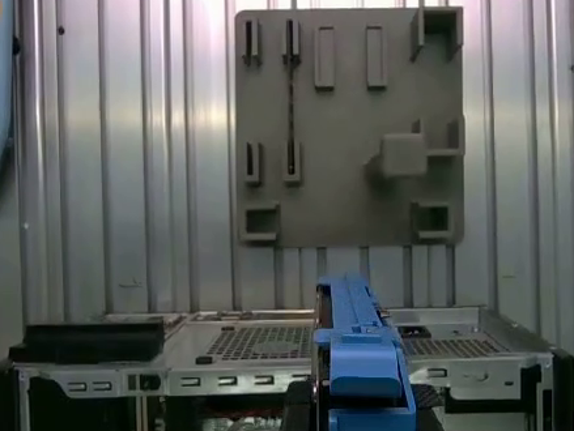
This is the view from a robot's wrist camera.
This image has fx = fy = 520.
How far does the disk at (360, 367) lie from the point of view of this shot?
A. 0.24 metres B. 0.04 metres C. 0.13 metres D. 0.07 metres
C
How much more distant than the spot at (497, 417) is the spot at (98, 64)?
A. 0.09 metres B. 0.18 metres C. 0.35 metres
B
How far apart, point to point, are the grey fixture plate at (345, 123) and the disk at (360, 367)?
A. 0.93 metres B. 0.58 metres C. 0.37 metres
C
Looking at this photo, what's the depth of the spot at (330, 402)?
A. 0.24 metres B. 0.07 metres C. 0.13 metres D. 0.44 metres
C
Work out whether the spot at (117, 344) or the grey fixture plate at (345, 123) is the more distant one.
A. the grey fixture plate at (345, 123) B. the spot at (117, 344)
A
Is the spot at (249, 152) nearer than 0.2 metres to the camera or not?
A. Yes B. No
B
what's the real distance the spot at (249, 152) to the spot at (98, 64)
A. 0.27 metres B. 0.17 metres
B
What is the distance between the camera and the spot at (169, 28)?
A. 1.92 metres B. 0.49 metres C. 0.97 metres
B
